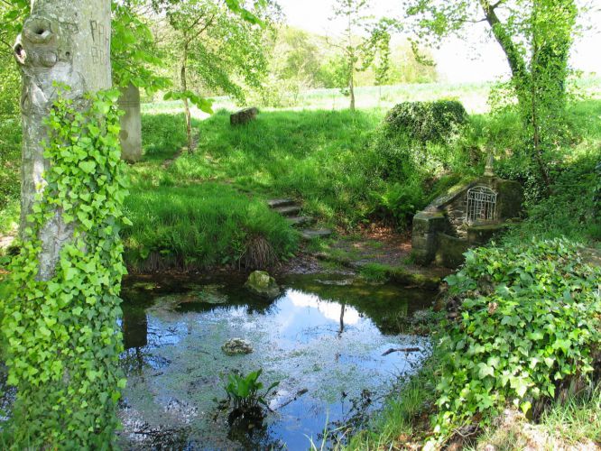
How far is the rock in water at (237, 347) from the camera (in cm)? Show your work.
Edges: (221, 347), (251, 346)
Real span ≈ 37.9 cm
Apparent span = √((251 − 221)² + (347 − 346)²) = 30 px
Focal length ≈ 490 px
Distance = focal length × real span / apparent span = 490 × 37.9 / 30 = 619.0 cm
